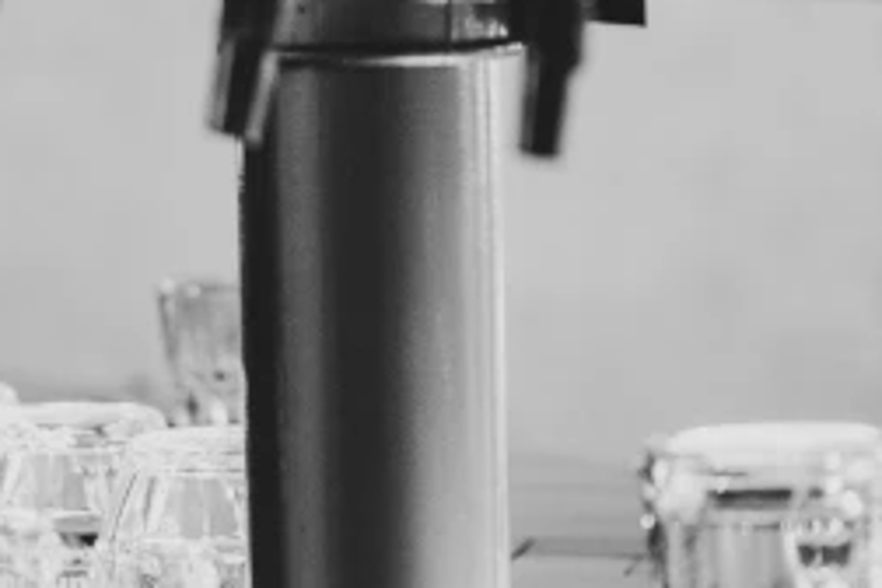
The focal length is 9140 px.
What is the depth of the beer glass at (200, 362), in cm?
399.5
